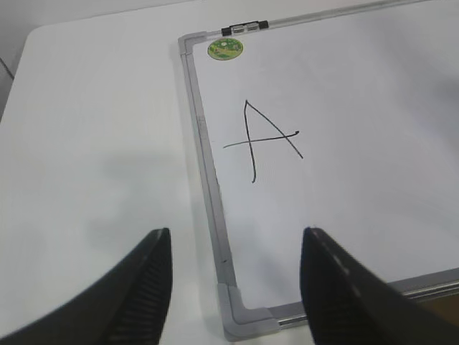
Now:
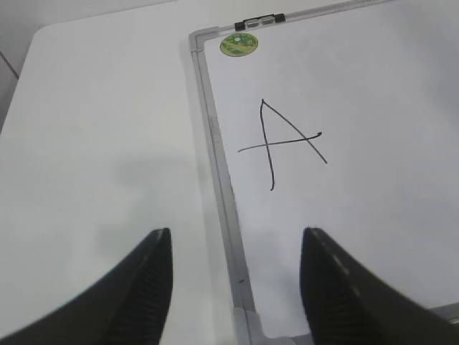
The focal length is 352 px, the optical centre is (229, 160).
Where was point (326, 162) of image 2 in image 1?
[303, 158]
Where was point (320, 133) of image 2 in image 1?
[297, 131]
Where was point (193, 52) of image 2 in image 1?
[183, 55]
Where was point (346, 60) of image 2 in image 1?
[322, 66]
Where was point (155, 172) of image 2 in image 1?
[147, 166]
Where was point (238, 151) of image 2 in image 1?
[224, 147]
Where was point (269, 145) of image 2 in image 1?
[251, 142]
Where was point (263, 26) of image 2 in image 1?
[248, 32]
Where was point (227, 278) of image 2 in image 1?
[212, 260]
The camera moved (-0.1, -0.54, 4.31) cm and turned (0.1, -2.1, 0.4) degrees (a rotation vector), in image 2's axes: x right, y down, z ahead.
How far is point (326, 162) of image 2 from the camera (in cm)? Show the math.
Same point in image 1: (303, 158)
Lens distortion: small
Without the rotation = (303, 158) rotated by (-0.1, 2.1, -0.4) degrees = (317, 158)
Disparity in x = 317 - 326 = -9 px, too small to triangulate
Depth ~ 42.8 cm
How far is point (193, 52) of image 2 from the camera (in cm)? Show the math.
Same point in image 1: (183, 55)
Lens distortion: small
Without the rotation = (183, 55) rotated by (-0.1, 2.1, -0.4) degrees = (195, 56)
Disparity in y = 56 - 52 = 4 px, too small to triangulate
Depth ~ 58.5 cm
